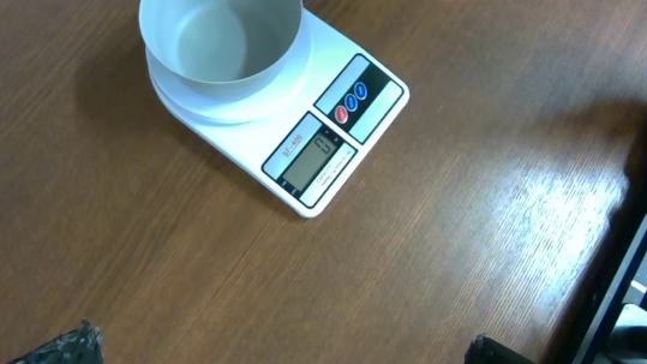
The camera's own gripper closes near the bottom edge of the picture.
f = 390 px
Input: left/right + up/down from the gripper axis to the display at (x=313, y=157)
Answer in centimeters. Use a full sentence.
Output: The alignment correction needed for the display at (x=313, y=157) in gripper coordinates is 2.1 cm to the right and 2.9 cm down.
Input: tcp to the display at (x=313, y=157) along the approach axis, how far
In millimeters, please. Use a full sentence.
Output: Only counting the approach direction, the display at (x=313, y=157) is forward of the fingertip plane by 249 mm.
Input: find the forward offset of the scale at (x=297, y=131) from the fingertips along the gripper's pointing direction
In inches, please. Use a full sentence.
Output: The along-axis distance from the fingertips to the scale at (x=297, y=131) works out to 10.2 in.
